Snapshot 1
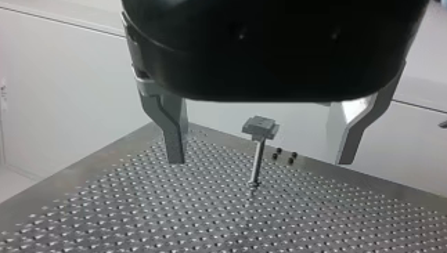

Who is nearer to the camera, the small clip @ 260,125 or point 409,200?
the small clip @ 260,125

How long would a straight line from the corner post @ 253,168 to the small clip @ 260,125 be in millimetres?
95 mm

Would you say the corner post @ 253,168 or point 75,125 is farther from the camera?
point 75,125

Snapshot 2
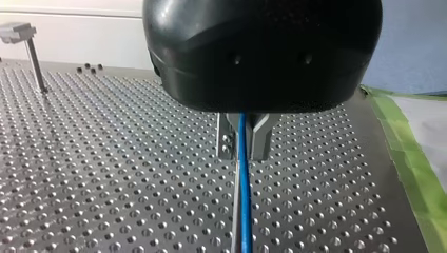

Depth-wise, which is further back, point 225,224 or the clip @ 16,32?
the clip @ 16,32

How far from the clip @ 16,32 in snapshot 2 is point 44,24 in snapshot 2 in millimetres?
806 mm

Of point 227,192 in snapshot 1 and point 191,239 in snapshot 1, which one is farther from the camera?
point 227,192 in snapshot 1

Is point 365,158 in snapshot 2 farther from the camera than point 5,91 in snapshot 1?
no

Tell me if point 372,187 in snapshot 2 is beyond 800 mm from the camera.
no

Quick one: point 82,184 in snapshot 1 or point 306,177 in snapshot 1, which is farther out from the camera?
point 306,177 in snapshot 1

